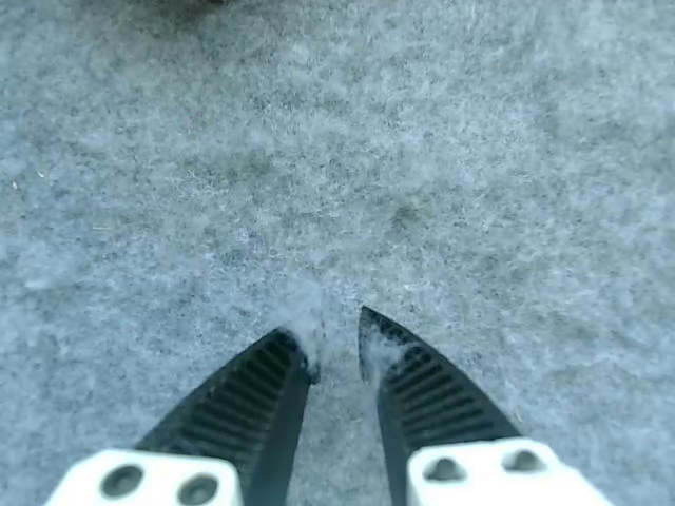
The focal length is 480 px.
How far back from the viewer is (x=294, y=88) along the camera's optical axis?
5.50 inches

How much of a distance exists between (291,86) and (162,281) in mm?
68

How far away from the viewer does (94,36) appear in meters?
0.14

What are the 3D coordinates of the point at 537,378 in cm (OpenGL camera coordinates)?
(5.4, -3.5, -13.0)

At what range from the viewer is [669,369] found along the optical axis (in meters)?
0.13

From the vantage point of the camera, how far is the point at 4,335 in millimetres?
138

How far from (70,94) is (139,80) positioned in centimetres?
2.2

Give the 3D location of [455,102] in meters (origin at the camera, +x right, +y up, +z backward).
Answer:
(0.034, 0.043, -0.137)

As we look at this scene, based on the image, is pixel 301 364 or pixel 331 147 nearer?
pixel 301 364

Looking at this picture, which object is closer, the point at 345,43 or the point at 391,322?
the point at 391,322

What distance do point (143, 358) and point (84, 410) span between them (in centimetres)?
2.2

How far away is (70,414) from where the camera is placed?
13.5 cm

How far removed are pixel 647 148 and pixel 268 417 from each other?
0.12m

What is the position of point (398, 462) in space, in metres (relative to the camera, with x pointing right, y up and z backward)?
(0.011, -0.038, -0.087)

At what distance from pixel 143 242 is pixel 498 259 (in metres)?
0.10

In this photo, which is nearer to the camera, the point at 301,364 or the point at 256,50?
the point at 301,364

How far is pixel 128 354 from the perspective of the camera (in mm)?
136

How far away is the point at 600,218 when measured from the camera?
0.435 feet

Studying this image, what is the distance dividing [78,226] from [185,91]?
0.165 ft

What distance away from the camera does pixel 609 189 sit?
133 mm

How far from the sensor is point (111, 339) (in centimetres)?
13.6
